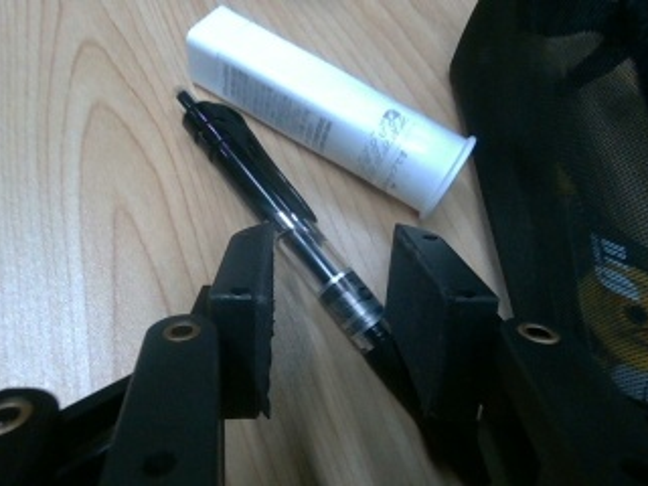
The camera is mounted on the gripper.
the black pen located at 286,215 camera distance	5 inches
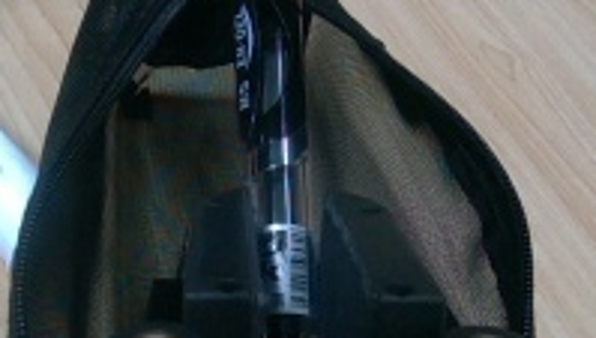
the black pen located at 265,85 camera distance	5 inches
